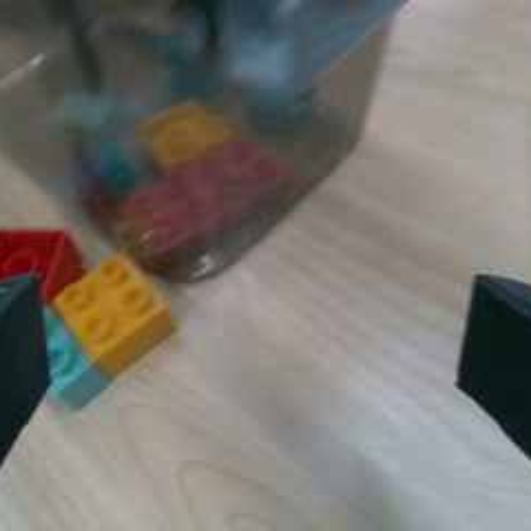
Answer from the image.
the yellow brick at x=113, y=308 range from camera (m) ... 0.167
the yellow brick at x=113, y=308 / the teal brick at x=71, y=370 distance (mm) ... 25
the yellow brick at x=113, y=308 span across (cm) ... 3.0
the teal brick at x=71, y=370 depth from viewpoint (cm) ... 15.9
